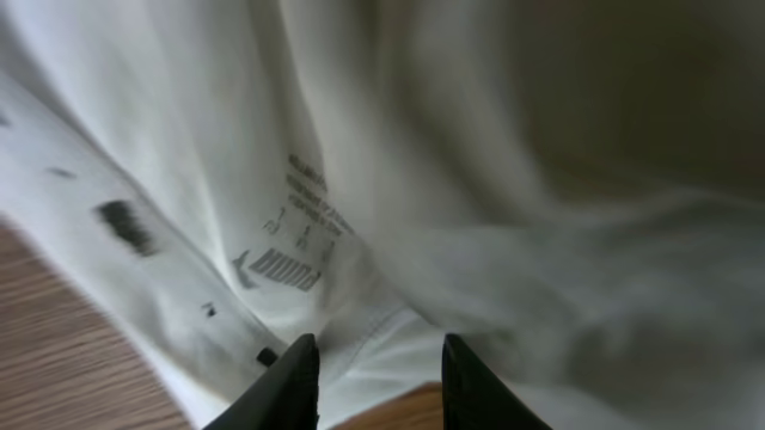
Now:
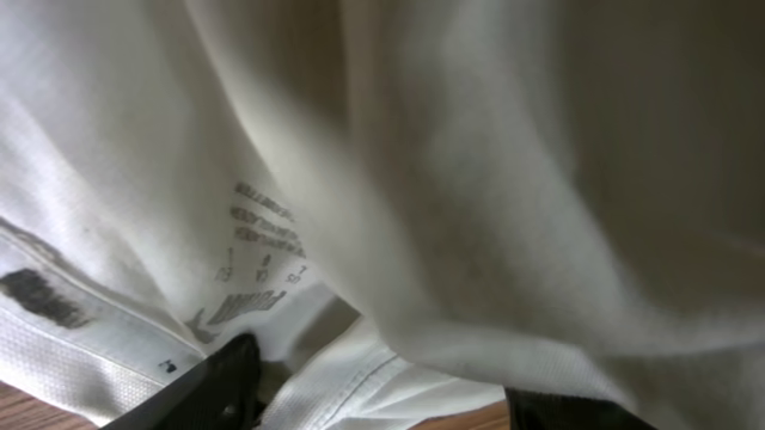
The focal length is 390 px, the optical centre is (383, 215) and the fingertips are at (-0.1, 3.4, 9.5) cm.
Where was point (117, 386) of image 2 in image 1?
[168, 320]
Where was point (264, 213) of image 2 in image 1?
[307, 183]
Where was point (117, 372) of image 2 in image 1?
[170, 305]
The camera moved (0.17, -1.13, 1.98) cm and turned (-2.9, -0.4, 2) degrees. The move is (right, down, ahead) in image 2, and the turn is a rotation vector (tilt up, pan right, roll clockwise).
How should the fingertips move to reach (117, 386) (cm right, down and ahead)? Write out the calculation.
Match in image 1: (168, 320)
Lens distortion: small
Corrected for the turn = (168, 320) rotated by (2.9, 0.4, -2) degrees = (178, 306)
Shift in y = 306 - 386 = -80 px
Pixels from centre = 306 - 215 = 91 px
Depth = (focal length * move down - pixels from centre * move ahead) / shift = (390 * (-1.13) - 91 * 1.98) / (-80) = (-440.7 - 180.18) / (-80) = -620.88 / (-80) = 7.8 cm
Right of the camera = (x - centre x) * depth / focal length = (117 - 383) * 7.8 / 390 = -5.3 cm
Down from the camera = (y - centre y) * depth / focal length = (386 - 215) * 7.8 / 390 = 3.4 cm
From the fingertips = (right, down, depth) - fingertips = (-5.3, 3.4, 7.8) - (-0.1, 3.4, 9.5) = (-5.2, 0.0, -1.7) cm
Between the fingers? no
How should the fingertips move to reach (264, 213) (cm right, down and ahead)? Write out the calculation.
Match in image 1: (307, 183)
Lens distortion: small
Corrected for the turn = (307, 183) rotated by (2.9, 0.4, -2) degrees = (308, 166)
Shift in y = 166 - 213 = -47 px
Pixels from centre = 166 - 215 = -49 px
Depth = (focal length * move down - pixels from centre * move ahead) / shift = (390 * (-1.13) - (-49) * 1.98) / (-47) = (-440.7 - (-97.02)) / (-47) = -343.68 / (-47) = 7.3 cm
Right of the camera = (x - centre x) * depth / focal length = (264 - 383) * 7.3 / 390 = -2.2 cm
Down from the camera = (y - centre y) * depth / focal length = (213 - 215) * 7.3 / 390 = 0.0 cm
From the fingertips = (right, down, depth) - fingertips = (-2.2, 0.0, 7.3) - (-0.1, 3.4, 9.5) = (-2.1, -3.4, -2.2) cm
Between the fingers? no
